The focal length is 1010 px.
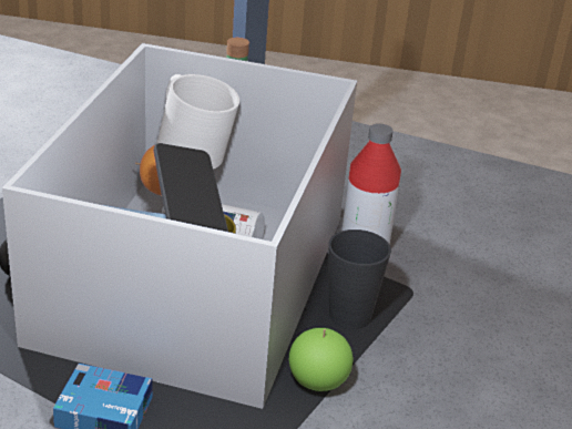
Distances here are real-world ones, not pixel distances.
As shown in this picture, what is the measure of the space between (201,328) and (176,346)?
4.3cm

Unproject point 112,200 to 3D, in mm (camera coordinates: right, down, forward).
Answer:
(-236, -20, 1363)

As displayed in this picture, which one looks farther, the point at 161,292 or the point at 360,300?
the point at 360,300

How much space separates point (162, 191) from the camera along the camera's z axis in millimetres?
1139

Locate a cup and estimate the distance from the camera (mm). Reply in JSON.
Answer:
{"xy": [354, 278], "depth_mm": 1189}

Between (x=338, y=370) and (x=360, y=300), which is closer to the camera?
(x=338, y=370)

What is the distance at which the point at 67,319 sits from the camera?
1.123m

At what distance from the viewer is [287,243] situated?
1.053 metres

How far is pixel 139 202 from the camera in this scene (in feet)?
4.719

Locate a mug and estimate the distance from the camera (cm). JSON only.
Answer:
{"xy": [195, 121], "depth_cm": 126.5}

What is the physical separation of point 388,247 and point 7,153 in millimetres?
653

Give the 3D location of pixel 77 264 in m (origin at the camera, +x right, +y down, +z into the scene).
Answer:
(-0.225, 0.054, 1.075)

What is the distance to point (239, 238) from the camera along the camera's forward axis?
3.284ft

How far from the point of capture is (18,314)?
1139mm

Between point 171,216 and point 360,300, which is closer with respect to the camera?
point 171,216

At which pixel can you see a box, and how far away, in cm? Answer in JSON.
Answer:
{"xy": [103, 402], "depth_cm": 106.1}

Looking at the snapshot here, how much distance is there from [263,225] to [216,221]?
0.228m

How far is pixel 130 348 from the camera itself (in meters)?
1.120

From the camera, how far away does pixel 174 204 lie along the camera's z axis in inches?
44.39

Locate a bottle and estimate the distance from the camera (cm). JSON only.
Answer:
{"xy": [373, 185], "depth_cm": 129.3}

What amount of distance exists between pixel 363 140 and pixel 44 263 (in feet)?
2.308
